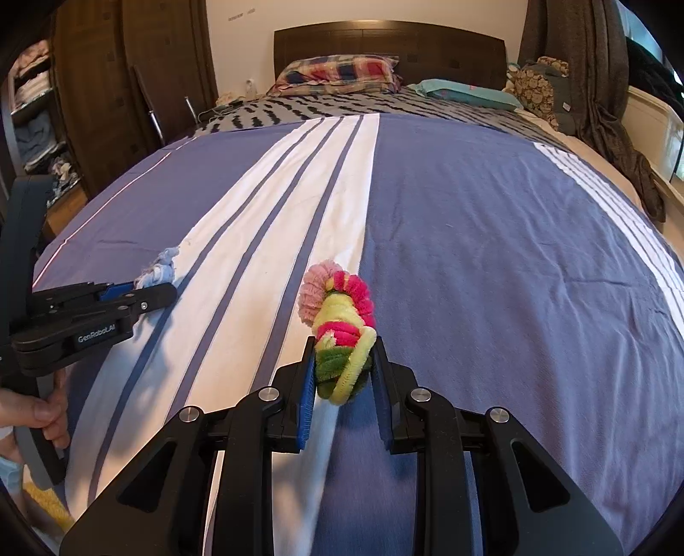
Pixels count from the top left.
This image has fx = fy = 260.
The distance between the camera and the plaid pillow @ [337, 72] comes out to thirty-nine inches.
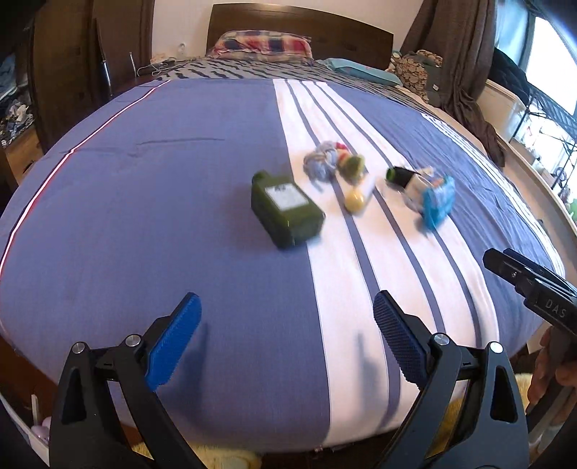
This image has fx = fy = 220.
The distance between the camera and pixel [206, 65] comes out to thirty-four inches.
